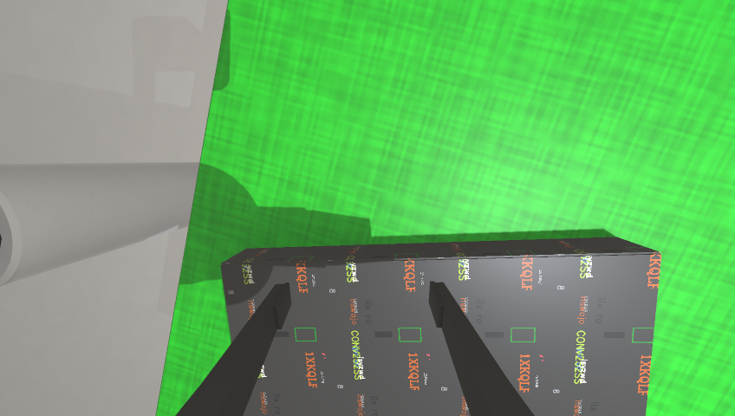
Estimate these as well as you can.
<question>how far away is the book at pixel <394, 349> from the surface at <531, 102></question>
<answer>roughly 16.5 cm</answer>
<question>Say whether the surface at <329, 102> sits closer to the lens than the surface at <91, 408> does.</question>
<answer>yes</answer>
<question>Between the surface at <91, 408> and the surface at <329, 102>, how far is it?</question>
<answer>roughly 158.9 cm</answer>
<question>At what distance from the camera does the book at pixel <394, 349> appear?</question>
<answer>roughly 17.1 cm</answer>
<question>what depth is the surface at <395, 334> at</question>
<answer>roughly 16.9 cm</answer>
<question>Need depth of the surface at <603, 301> from the camera.</question>
<answer>roughly 15.4 cm</answer>
<question>Work out how far the surface at <336, 272> is from the camera's viewpoint.</question>
<answer>roughly 16.7 cm</answer>
